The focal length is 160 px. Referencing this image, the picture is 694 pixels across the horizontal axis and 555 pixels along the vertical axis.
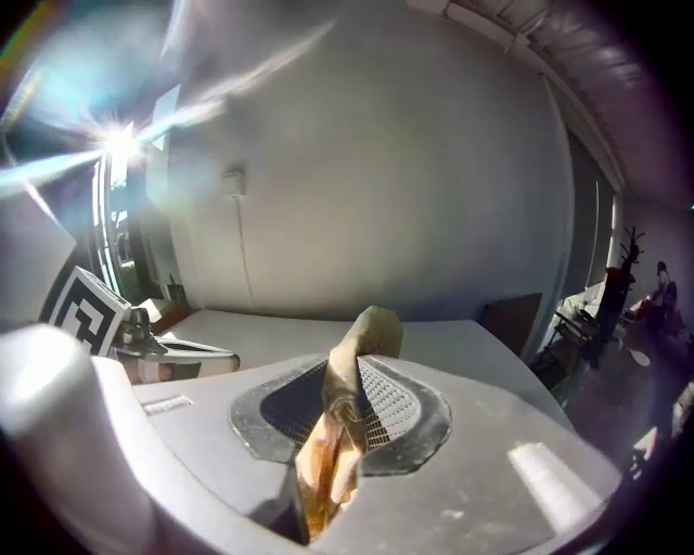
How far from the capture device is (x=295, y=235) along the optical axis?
560 millimetres

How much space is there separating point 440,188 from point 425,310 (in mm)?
498

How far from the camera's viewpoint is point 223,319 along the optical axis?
0.58 meters

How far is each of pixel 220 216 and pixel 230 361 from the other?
62.1 cm

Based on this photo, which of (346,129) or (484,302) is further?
(484,302)

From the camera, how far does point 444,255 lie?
59.0 cm

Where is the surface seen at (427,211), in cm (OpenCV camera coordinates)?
(29.5, -23.1, 54.1)

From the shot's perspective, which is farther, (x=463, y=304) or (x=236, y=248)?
(x=463, y=304)

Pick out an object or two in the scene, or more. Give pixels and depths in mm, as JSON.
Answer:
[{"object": "grey table", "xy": [460, 337], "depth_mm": 426}]

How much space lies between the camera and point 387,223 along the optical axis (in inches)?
21.78

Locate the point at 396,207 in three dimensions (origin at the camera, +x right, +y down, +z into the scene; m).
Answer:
(0.173, -0.236, 0.536)

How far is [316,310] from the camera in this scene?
2.122ft

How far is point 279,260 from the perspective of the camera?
587mm

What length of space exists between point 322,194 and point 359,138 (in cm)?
23.7

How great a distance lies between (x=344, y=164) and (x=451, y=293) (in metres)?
0.67

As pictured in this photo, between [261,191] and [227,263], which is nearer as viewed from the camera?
[261,191]

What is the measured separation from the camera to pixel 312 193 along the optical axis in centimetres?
51.7

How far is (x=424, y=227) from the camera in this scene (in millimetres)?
557
